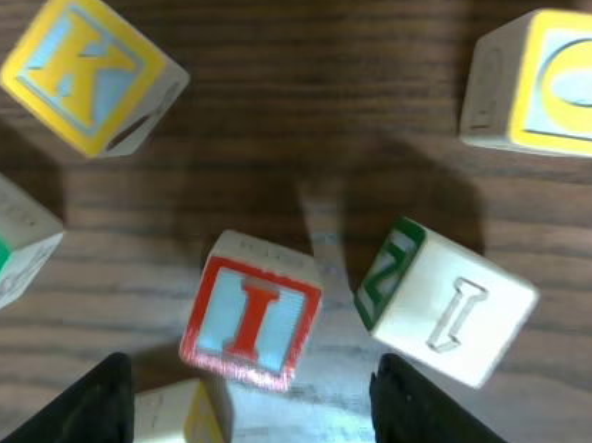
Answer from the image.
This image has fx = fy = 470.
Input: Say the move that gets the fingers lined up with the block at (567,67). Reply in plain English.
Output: 2.8 in to the right and 2.3 in up to line up with the block at (567,67).
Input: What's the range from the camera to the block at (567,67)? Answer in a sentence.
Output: It's about 4.0 in away.
